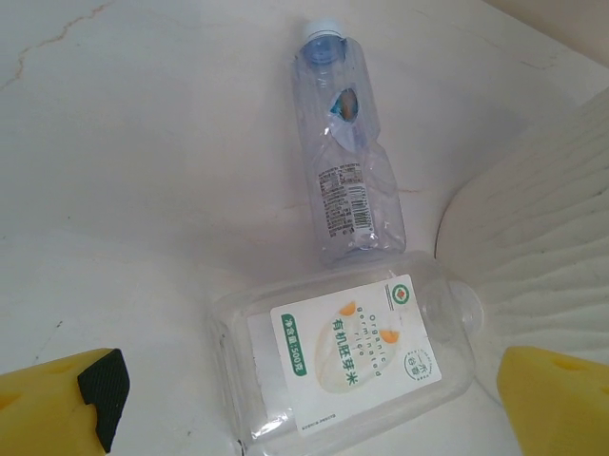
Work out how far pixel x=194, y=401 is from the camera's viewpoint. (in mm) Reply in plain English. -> Depth: 204 millimeters.
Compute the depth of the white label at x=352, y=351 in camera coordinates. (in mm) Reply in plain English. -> Depth: 190 millimeters.
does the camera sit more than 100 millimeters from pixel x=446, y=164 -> Yes
